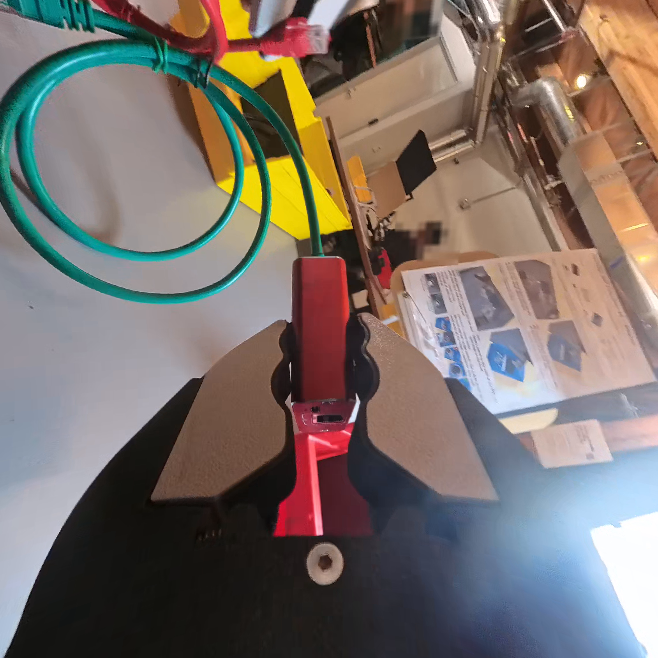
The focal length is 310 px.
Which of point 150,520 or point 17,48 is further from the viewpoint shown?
point 17,48

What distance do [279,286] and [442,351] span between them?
0.308 meters

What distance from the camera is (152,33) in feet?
0.474

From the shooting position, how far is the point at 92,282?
0.151 meters

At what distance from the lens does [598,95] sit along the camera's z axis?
3.642 metres

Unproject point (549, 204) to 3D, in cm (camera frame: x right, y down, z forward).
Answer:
(265.8, -148.5, 391.4)

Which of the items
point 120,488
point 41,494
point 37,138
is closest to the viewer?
point 120,488

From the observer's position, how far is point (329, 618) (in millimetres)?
42

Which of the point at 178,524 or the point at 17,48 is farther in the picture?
the point at 17,48

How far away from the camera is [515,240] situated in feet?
15.013

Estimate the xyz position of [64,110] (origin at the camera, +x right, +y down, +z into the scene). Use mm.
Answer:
(-161, -132, 195)

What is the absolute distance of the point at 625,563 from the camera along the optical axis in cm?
48.9

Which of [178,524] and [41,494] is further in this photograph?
[41,494]

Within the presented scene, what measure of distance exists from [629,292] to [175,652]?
3783mm

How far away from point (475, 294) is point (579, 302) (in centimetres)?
21.2

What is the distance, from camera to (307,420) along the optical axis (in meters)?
0.124

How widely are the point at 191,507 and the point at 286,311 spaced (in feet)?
1.299

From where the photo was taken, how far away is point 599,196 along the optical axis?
2.820 meters

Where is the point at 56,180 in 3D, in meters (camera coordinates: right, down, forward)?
(-0.151, -0.081, 0.175)

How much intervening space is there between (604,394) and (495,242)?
15.466 ft

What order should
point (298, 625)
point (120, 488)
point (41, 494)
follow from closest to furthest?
point (298, 625), point (120, 488), point (41, 494)

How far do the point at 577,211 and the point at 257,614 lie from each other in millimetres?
4366

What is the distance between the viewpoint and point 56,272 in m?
0.160
